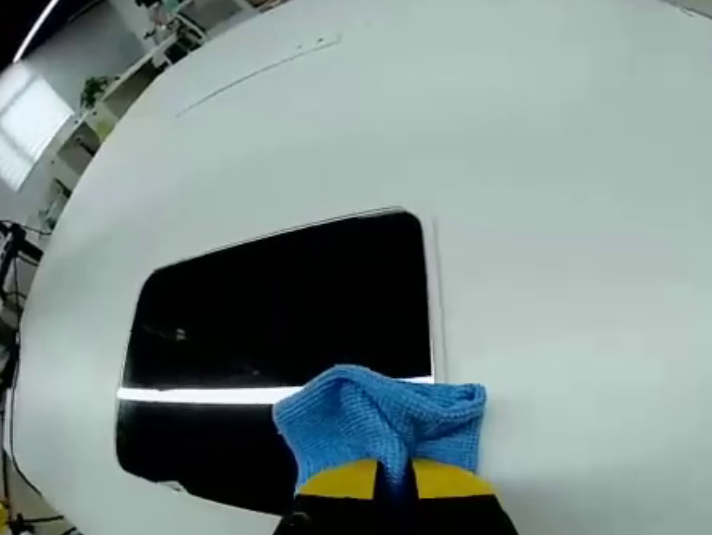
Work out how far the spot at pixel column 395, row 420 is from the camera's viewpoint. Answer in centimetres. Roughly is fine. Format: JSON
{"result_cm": 10}
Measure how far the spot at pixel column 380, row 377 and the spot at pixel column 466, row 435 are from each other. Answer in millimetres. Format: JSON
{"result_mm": 38}
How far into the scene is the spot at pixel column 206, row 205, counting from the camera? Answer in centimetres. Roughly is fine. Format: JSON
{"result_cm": 27}
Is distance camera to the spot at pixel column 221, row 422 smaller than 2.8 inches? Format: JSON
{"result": false}
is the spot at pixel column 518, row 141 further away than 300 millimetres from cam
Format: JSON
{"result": false}
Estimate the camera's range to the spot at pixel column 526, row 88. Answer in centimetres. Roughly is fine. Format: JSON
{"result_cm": 22}
